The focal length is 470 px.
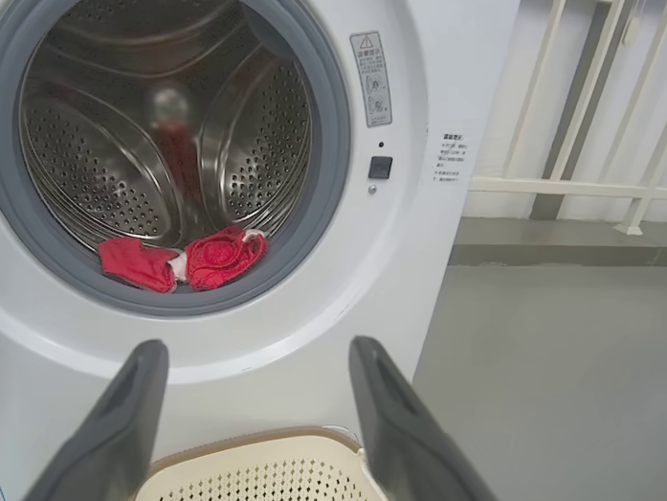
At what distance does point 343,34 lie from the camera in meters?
0.419

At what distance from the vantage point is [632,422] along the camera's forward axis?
0.885m

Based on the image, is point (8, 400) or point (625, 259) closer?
point (8, 400)

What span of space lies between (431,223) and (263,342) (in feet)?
0.738

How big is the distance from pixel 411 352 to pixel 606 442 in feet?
1.595

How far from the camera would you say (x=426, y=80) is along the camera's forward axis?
444 mm

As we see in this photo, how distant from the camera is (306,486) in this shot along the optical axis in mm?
592

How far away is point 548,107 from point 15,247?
1569 mm

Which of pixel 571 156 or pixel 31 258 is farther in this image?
pixel 571 156

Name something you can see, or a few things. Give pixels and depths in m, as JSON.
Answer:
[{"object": "white washing machine", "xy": [466, 58], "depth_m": 0.447}]

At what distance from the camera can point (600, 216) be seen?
175.2 centimetres

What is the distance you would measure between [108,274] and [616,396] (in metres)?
0.943

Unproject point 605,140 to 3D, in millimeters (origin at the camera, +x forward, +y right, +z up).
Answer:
(1597, 835, 339)

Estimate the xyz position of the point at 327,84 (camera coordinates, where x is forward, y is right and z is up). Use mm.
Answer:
(431, -6, 149)

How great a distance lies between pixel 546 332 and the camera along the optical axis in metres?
1.128

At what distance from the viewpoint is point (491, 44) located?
44.8 cm

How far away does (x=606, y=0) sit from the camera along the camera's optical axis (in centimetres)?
135.7

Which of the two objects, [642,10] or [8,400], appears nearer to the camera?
[8,400]
